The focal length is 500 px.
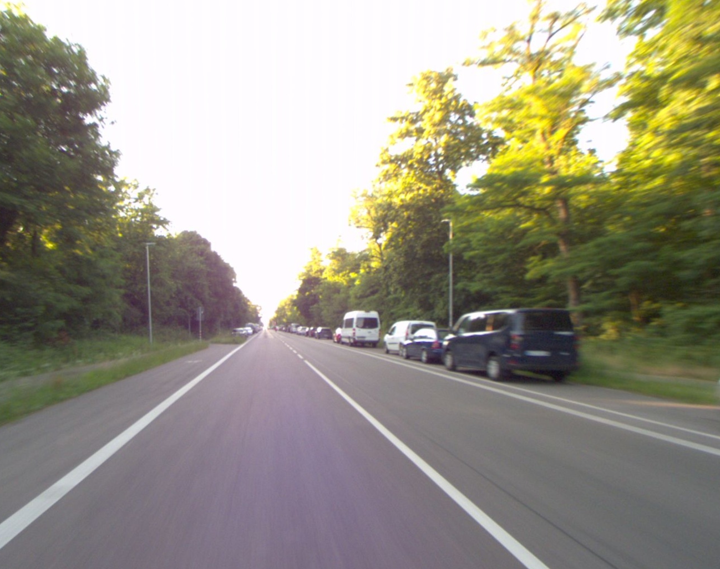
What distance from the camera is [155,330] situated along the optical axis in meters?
44.0

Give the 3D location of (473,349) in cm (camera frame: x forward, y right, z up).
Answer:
(1585, 314, -198)

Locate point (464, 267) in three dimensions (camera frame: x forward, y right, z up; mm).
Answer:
(38028, 6742, 1102)

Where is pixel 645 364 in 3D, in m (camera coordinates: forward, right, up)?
(19.25, 9.32, -2.81)

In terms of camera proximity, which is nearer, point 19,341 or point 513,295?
point 19,341

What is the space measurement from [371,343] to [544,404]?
26.6m

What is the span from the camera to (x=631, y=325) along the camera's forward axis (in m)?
23.8

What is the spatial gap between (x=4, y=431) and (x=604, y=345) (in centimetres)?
2239

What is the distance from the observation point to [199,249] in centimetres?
5611

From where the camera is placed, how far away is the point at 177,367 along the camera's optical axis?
2011cm

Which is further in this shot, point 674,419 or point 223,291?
point 223,291

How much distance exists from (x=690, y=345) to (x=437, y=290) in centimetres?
2061

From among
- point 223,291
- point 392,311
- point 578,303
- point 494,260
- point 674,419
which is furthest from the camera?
point 223,291

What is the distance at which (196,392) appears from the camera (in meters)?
12.0

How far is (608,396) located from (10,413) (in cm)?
1297

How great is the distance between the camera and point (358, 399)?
36.2ft

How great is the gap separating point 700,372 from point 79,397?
17494 mm

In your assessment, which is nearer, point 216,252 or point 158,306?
point 158,306

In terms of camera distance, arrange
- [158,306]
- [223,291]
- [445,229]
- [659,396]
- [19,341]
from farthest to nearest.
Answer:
[223,291] > [158,306] > [445,229] > [19,341] > [659,396]

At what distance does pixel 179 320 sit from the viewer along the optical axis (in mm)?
60463

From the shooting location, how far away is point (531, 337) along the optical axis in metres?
13.9

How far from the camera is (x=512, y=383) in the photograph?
15238 millimetres

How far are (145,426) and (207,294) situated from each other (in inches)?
2250
